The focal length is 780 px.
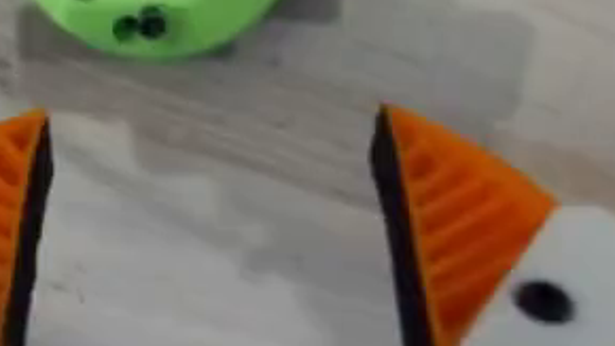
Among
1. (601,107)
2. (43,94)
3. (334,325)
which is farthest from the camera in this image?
(334,325)

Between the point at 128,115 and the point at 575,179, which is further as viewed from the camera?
the point at 575,179

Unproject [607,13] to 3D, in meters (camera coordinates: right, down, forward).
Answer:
(0.100, -0.054, 0.274)

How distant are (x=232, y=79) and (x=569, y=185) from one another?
13.3 centimetres

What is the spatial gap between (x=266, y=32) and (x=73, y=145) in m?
0.081

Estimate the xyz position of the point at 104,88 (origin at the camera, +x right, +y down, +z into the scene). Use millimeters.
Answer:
(-71, -30, 265)

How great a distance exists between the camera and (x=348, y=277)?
0.317m

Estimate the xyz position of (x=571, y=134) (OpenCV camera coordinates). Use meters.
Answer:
(0.094, -0.015, 0.296)

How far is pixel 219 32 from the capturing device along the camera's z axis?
0.781 ft

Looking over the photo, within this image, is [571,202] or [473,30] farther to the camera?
[571,202]

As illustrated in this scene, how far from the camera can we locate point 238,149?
0.929 ft

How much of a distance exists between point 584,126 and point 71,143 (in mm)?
185

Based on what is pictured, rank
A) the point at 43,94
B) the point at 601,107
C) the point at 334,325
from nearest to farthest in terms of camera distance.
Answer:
the point at 43,94
the point at 601,107
the point at 334,325

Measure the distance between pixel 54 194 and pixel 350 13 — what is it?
0.418 feet

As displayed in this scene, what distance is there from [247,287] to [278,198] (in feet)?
0.140

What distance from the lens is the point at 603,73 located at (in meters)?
0.285

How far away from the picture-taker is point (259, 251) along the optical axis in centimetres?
30.6

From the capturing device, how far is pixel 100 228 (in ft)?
0.962

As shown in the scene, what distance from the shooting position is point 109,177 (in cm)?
28.3

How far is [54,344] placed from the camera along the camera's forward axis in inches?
12.54

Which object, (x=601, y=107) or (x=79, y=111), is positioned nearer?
(x=79, y=111)

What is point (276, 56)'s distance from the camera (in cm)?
26.7

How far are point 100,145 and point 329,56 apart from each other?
0.088 metres
